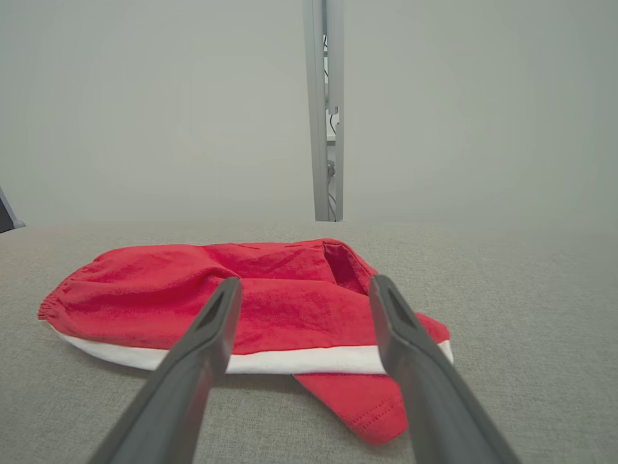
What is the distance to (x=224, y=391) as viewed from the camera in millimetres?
208

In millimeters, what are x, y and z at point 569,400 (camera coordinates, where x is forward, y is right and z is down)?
(195, 168, 108)

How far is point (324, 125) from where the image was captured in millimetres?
715

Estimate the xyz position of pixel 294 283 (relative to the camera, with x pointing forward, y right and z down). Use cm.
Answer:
(23.2, -1.1, 3.9)

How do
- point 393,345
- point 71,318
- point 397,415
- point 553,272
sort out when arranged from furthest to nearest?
point 553,272 → point 71,318 → point 397,415 → point 393,345

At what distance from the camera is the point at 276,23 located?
64.1cm

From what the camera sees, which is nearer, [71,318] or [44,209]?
[71,318]

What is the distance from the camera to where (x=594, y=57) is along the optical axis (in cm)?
57.4

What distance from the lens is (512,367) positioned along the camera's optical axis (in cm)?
21.9

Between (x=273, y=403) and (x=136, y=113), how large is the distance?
2.569 feet

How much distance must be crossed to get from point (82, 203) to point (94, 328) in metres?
0.848

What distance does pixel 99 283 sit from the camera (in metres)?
0.243

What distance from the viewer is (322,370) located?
18.8 centimetres

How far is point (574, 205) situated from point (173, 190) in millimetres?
935

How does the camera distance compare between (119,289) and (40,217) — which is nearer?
(119,289)

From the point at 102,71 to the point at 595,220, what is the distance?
1141 mm

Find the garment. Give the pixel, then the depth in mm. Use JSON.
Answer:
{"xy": [159, 297], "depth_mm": 246}

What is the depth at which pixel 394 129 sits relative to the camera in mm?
689
